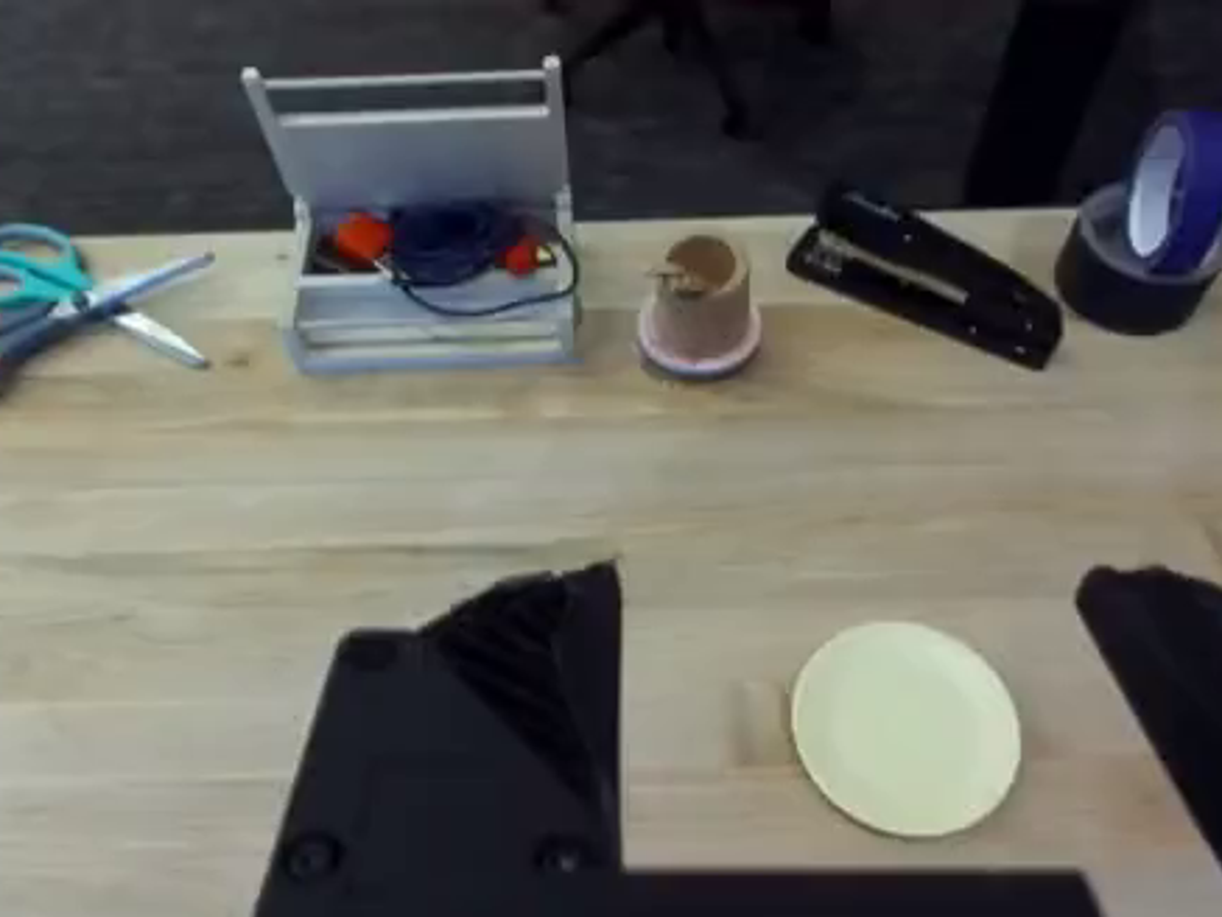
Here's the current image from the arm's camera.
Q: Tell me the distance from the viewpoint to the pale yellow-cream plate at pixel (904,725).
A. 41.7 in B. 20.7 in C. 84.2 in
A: B.
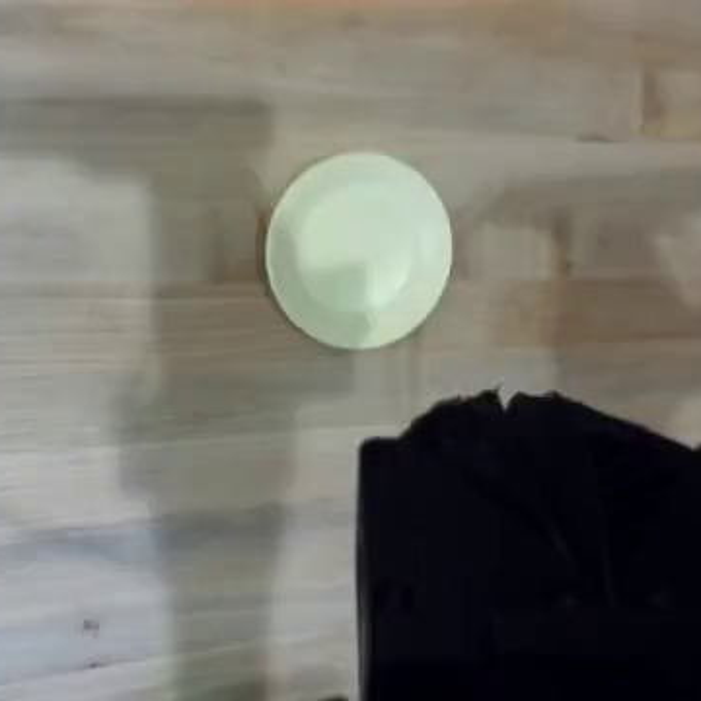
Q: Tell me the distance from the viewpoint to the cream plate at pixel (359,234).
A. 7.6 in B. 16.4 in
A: B.
